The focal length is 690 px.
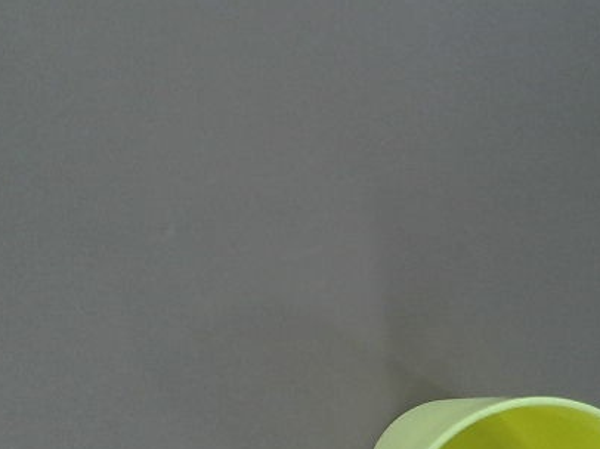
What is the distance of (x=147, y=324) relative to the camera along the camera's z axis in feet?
0.753

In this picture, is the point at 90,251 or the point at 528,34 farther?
the point at 528,34

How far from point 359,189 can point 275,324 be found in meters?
0.055

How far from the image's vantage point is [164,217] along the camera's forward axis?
0.771ft

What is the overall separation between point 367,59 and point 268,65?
0.115 ft

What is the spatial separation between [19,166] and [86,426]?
8.7cm

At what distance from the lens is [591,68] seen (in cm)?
25.4

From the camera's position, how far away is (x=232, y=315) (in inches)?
9.13

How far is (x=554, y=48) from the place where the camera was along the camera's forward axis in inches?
9.99

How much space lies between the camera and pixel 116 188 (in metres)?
0.235

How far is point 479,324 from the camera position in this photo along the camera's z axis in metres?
0.237

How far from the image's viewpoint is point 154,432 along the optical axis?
22.4 centimetres

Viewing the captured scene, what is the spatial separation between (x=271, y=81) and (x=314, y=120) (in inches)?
0.78

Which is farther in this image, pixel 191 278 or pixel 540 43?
pixel 540 43

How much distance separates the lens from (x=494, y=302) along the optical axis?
9.40 inches

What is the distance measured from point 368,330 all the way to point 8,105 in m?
0.140

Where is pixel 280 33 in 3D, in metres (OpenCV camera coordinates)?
(-0.007, -0.067, 0.247)

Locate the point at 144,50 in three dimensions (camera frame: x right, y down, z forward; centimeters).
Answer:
(-5.2, -5.8, 24.2)

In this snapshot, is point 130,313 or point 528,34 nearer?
point 130,313

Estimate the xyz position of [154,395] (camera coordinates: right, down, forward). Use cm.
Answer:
(-4.7, 5.6, 22.6)

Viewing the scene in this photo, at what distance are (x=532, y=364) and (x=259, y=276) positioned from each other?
102 millimetres
